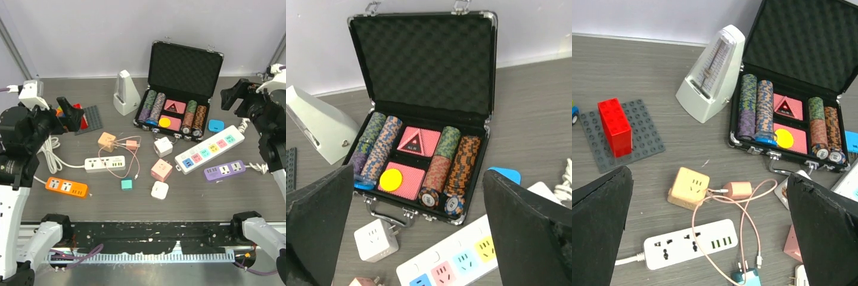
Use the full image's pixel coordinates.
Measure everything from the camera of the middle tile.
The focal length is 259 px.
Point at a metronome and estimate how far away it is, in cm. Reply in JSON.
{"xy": [320, 122], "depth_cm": 55.3}
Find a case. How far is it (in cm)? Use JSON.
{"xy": [431, 59], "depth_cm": 50.6}
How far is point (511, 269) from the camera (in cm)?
10.1
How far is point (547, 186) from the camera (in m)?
0.47
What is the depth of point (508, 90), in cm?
59.4
